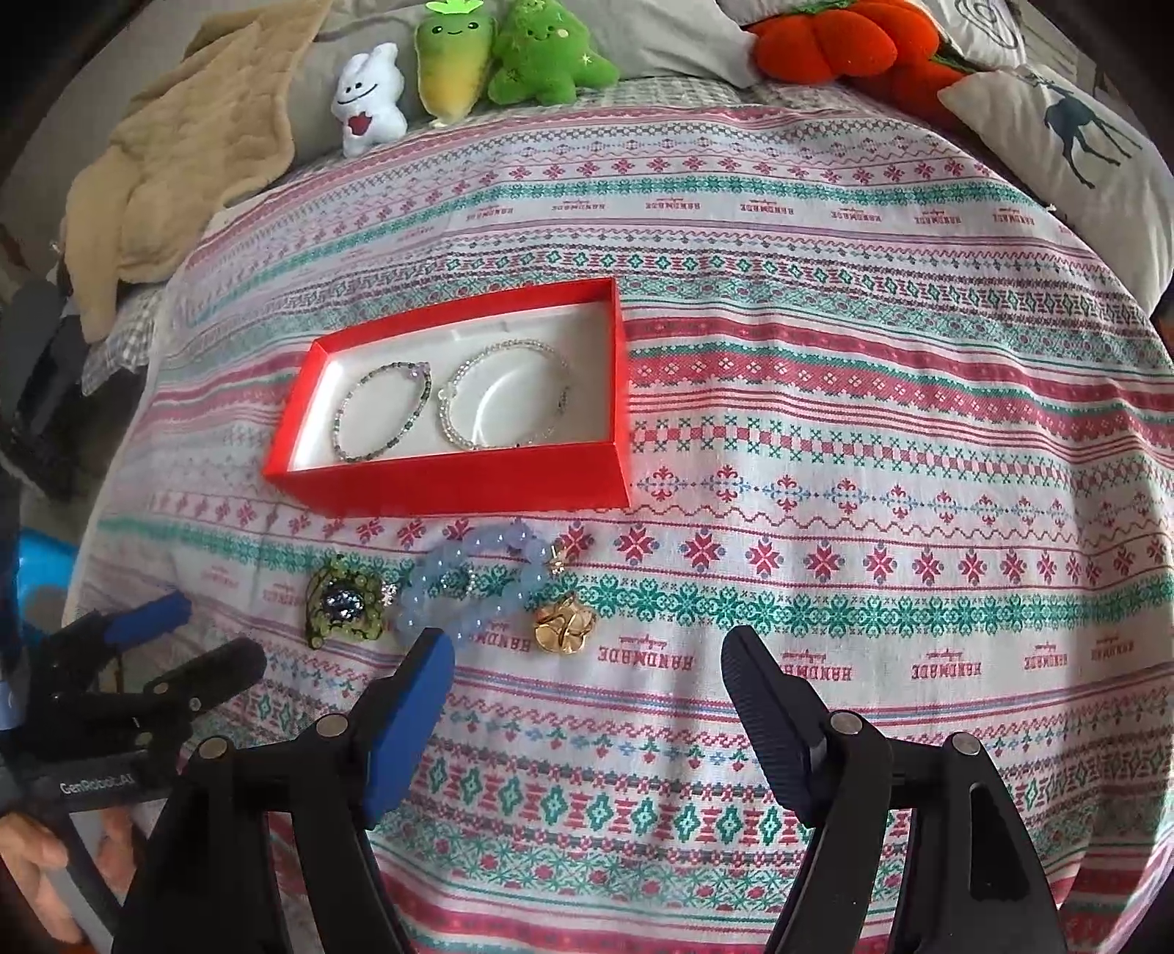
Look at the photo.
> Would you mind estimating how wide the small gold ornament seen at (564, 624) is?
0.9 in
> Work out how far the patterned bedspread seen at (902, 409) is from the red box seen at (580, 475).
7.0 in
> Checking: how far is the red box seen at (580, 475) from my camera right now?
7.0 in
